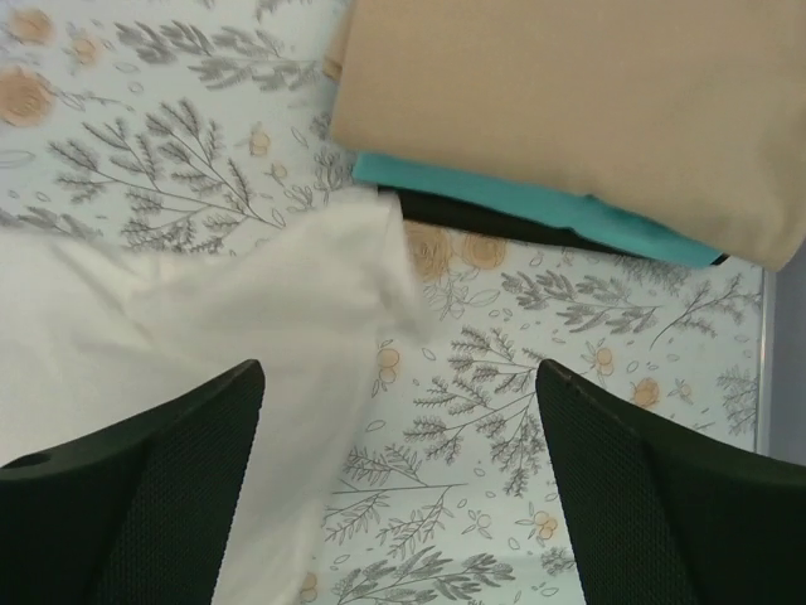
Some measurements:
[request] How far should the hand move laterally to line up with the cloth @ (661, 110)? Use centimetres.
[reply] 12.0 cm right
